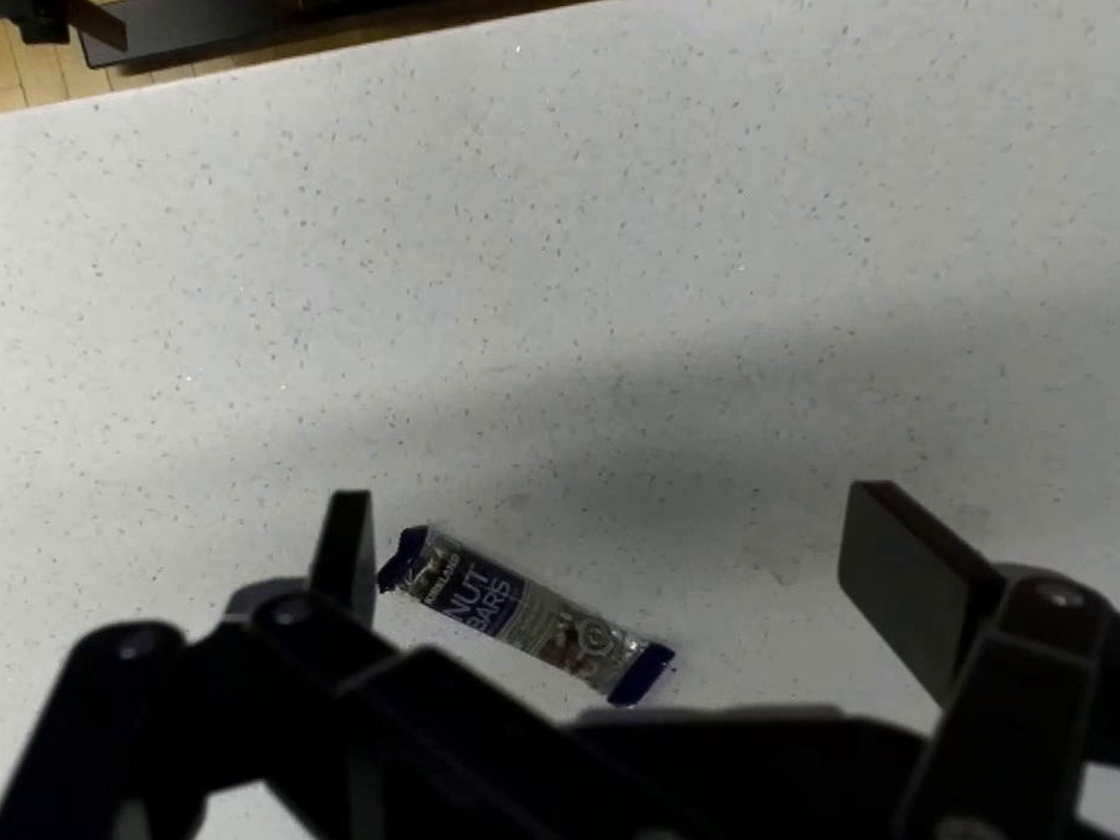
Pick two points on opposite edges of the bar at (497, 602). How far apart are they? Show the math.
Real size ≈ 15.9 cm
Opposite edges: (395, 553), (656, 679)
Apparent size = sqrt((656 - 395)^2 + (679 - 553)^2) = 290 px
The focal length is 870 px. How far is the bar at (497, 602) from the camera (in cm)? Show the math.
Distance = focal length * real size / apparent size = 870 * 15.9 / 290 = 47.7 cm
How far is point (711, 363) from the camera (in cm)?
44.1
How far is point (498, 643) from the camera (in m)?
0.479
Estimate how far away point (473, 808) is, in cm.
7.9
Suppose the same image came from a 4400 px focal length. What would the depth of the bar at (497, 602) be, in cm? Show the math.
Distance = focal length * real size / apparent size = 4400 * 15.9 / 290 = 241.2 cm
